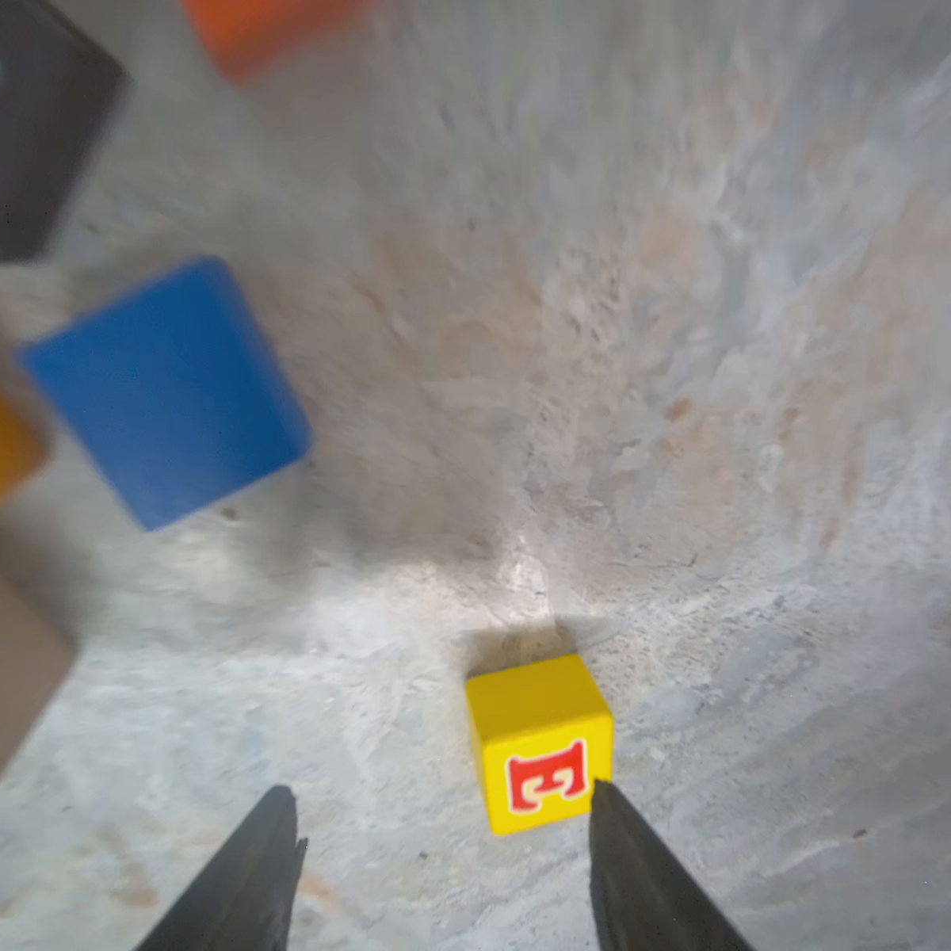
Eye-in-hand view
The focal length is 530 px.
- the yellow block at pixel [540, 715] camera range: 115 mm
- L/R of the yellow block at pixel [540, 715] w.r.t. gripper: right
